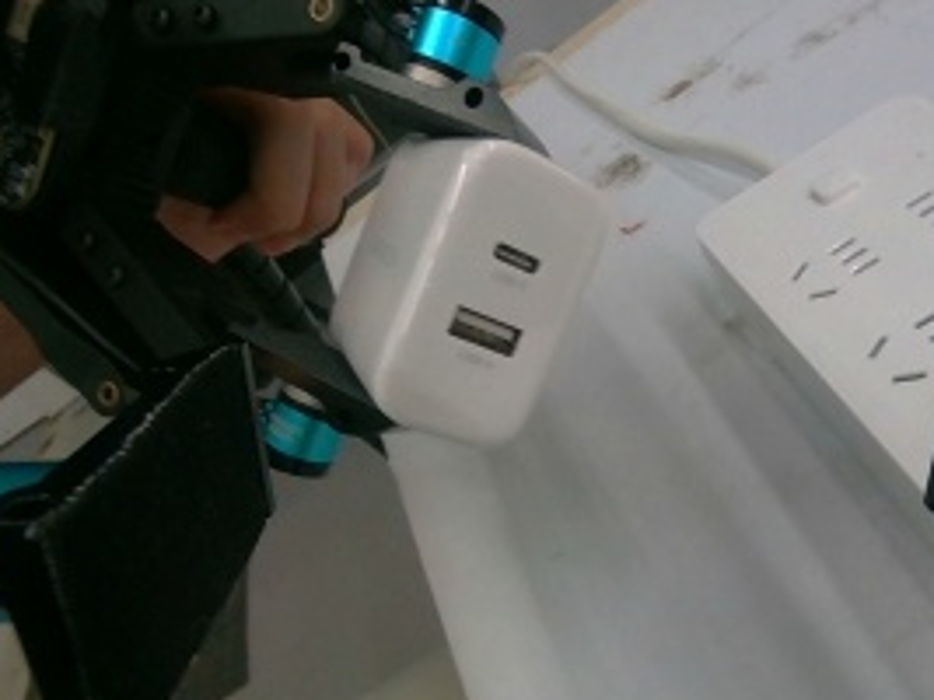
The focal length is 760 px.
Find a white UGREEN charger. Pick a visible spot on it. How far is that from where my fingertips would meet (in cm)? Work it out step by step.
Where the fingertips would meet: pixel (597, 460), depth ≈ 11.2 cm
White UGREEN charger: pixel (484, 229), depth ≈ 11.9 cm
Forward = object depth - fingertip depth = 11.9 - 11.2 = 0.7 cm
Right of the fingertips ≈ -1.7 cm
Down from the fingertips ≈ -3.6 cm
Straight-line distance = sqrt(forward^2 + right^2 + down^2) = sqrt(0.7^2 + (-1.7)^2 + (-3.6)^2) = 4.0 cm
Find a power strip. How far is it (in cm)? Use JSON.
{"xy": [921, 239], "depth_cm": 21.4}
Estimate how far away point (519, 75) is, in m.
0.542
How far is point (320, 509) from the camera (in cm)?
158.1
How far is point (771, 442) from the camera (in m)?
0.234
